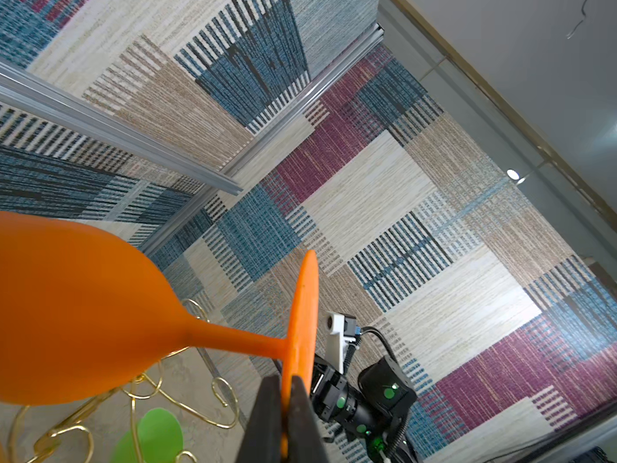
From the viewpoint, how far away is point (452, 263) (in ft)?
2.59

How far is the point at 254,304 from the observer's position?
88.6cm

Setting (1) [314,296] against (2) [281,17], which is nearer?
(1) [314,296]

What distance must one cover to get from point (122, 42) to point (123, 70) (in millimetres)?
45

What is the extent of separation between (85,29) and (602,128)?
259.0 cm

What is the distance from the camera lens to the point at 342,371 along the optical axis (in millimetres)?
476

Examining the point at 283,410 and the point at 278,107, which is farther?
the point at 278,107

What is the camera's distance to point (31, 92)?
0.29 meters

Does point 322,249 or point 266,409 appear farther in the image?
point 322,249

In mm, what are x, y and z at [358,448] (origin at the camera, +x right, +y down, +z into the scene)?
(129, 551, 832)

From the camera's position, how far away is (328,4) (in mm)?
596

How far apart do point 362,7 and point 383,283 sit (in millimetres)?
635

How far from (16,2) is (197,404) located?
789mm

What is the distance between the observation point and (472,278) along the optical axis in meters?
0.78

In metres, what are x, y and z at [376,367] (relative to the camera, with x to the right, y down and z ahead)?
(0.108, 0.210, 0.505)

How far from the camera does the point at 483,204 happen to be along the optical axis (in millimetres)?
773

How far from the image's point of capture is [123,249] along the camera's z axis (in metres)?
0.12
